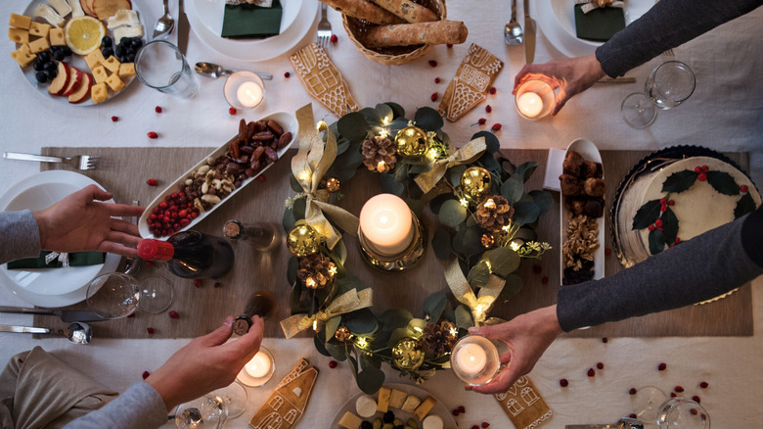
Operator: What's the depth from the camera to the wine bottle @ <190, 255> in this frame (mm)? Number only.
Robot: 995
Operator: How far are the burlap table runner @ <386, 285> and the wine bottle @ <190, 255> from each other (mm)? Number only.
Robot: 348
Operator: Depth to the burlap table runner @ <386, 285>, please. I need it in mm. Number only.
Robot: 1050
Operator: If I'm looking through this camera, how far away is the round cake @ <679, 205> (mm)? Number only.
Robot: 984
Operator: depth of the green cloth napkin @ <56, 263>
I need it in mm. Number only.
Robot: 1077
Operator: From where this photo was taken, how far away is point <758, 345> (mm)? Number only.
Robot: 1072
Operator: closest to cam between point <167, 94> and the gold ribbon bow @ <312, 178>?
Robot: gold ribbon bow @ <312, 178>
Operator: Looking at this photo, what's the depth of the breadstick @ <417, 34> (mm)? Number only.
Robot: 1016
